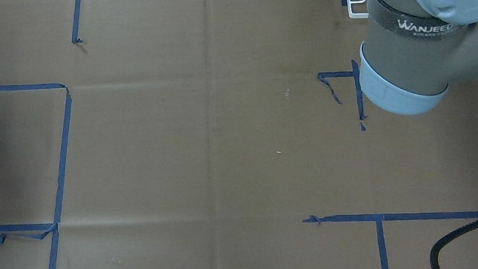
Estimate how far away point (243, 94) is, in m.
0.868
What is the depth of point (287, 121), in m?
0.845
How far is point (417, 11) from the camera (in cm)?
37.4
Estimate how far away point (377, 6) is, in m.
0.403
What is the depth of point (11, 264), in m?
0.776
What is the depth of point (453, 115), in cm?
83.4
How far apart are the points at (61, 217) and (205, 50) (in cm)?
36.5
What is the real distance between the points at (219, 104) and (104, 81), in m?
0.206
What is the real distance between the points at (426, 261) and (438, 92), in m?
0.417
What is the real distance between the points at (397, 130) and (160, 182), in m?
0.388
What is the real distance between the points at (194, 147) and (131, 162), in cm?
10.4
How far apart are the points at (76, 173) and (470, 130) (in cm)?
63.5
